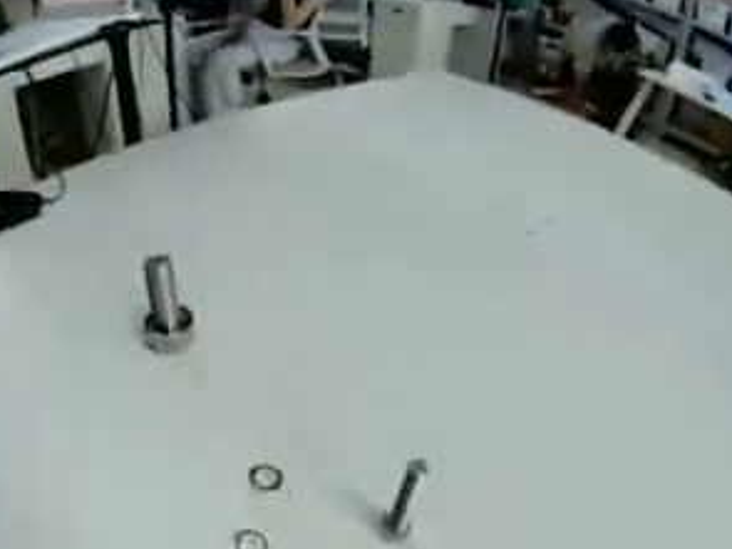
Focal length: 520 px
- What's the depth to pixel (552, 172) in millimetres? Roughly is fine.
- 702 mm
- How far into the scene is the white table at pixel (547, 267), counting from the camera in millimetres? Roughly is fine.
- 482 mm
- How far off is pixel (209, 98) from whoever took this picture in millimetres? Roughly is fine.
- 2267 mm
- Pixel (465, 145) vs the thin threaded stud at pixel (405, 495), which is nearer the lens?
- the thin threaded stud at pixel (405, 495)
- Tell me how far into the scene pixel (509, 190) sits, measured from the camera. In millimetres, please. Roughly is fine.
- 620 mm
